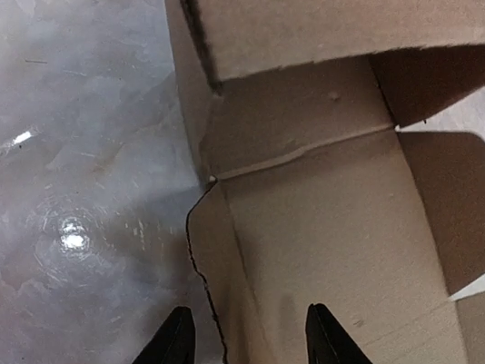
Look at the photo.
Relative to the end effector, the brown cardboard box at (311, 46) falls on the right.
